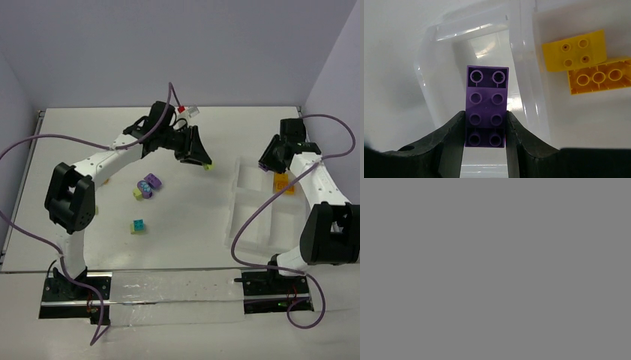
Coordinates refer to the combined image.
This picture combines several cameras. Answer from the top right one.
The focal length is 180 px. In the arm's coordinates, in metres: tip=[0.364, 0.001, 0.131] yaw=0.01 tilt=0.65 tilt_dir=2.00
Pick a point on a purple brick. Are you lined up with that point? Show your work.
Purple brick: at (486, 105)
Spot straight below the gripper: (485, 115)
Offset right in the picture ≈ 0.003 m
Offset up in the picture ≈ 0.010 m
Picture right, in the arm's axes = (cos(yaw), sin(yaw)) = (cos(0.01), sin(0.01)) = (1.000, 0.010)
Picture up, in the arm's axes = (-sin(yaw), cos(yaw)) = (-0.010, 1.000)
Move = offset right × picture right + offset up × picture up = 0.003 × (1.000, 0.010) + 0.010 × (-0.010, 1.000) = (0.003, 0.010) m
New position = tip + move = (0.364, 0.001) + (0.003, 0.010) = (0.367, 0.011) m
Distance to move = √(0.003² + 0.010²) = 0.010 m
Lined up (within 0.02 m)? 0.010 < 0.02, so yes
